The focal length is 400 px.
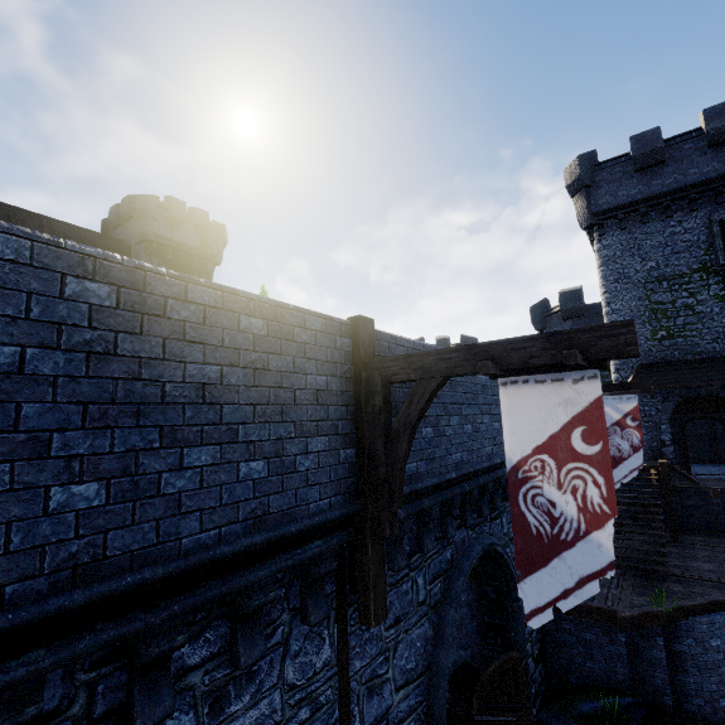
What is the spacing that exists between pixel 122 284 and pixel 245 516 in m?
2.37

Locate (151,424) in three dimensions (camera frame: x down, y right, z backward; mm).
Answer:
(507, -1726, -3372)

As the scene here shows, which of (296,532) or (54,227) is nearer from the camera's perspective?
(296,532)

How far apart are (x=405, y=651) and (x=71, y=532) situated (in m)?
5.98

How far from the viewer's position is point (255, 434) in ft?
13.7

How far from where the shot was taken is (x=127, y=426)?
10.6 ft

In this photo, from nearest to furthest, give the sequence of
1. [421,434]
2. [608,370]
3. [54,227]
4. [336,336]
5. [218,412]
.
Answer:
1. [218,412]
2. [336,336]
3. [421,434]
4. [608,370]
5. [54,227]

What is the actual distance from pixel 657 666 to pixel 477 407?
9562 mm

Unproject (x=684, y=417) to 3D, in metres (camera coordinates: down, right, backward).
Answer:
(2.75, 15.96, -19.58)

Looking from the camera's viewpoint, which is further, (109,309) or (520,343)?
(520,343)

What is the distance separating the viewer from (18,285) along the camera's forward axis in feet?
9.12

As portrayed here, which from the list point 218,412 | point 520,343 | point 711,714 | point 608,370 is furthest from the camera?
point 608,370

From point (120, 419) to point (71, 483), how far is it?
20.9 inches

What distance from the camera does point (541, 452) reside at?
4547 millimetres

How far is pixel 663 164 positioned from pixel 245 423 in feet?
83.1

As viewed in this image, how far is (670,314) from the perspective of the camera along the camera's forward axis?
1967 cm

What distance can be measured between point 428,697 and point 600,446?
5.88 metres

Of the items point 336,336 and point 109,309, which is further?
point 336,336

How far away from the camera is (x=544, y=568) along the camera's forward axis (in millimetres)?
4421

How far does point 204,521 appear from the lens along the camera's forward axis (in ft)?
11.9

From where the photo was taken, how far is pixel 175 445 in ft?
11.5

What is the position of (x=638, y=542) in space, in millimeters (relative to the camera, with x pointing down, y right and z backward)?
(7616, 11687, -16787)

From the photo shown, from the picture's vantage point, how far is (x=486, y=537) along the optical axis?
973 cm
